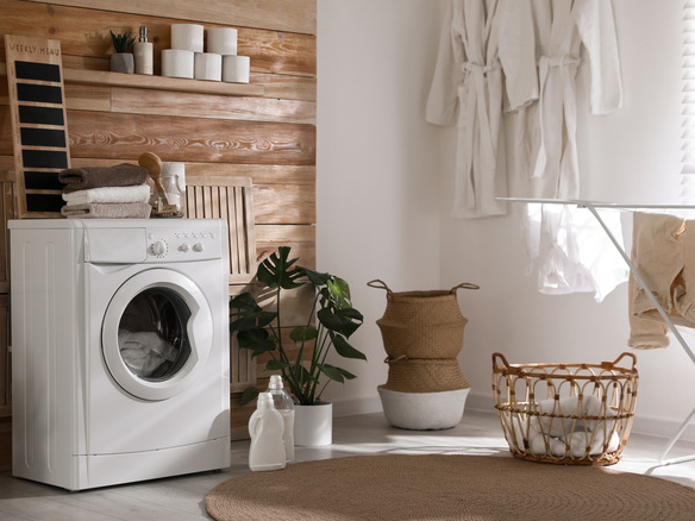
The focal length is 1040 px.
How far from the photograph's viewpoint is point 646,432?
4115 millimetres

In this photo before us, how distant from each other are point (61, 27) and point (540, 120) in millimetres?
1936

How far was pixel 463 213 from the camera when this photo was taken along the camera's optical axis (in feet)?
15.3

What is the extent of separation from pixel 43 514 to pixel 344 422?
175cm

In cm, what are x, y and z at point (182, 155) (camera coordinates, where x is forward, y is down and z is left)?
(390, -40, 62)

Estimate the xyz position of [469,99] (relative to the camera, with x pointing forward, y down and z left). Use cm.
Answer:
(462, -71, -54)

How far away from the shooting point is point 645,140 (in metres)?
4.11

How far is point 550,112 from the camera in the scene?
429cm

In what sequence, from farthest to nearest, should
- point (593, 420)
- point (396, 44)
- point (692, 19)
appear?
point (396, 44)
point (692, 19)
point (593, 420)

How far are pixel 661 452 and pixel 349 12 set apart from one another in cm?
224

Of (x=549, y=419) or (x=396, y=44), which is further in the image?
(x=396, y=44)

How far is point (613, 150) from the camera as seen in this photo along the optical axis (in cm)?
422

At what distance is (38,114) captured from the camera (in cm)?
338

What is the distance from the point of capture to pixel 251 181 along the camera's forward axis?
13.4 feet

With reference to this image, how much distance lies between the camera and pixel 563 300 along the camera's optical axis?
4401 millimetres

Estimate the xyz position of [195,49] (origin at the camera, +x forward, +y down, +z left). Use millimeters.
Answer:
(3843, -781, 561)

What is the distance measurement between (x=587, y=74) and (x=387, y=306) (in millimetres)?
1247

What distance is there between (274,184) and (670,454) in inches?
71.7

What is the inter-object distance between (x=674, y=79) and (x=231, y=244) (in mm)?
1818

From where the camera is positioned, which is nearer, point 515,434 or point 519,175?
point 515,434

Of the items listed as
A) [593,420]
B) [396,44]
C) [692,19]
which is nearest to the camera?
[593,420]

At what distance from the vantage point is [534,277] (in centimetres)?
451

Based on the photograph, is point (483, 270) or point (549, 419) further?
point (483, 270)
